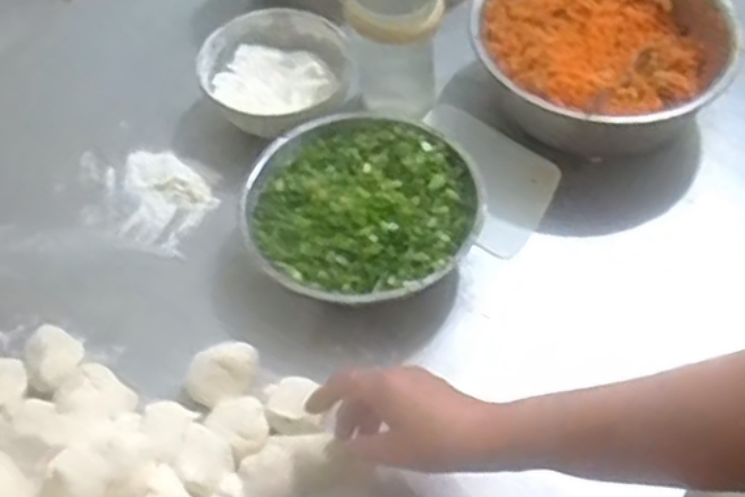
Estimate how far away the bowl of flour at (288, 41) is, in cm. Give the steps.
Endpoints: (195, 71), (350, 71)
True span: about 14.8 cm
Span in pixels = 350 - 195 = 155 px
Focal length: about 900 px
Depth = focal length * true span / span in pixels = 900 * 14.8 / 155 = 85.9 cm
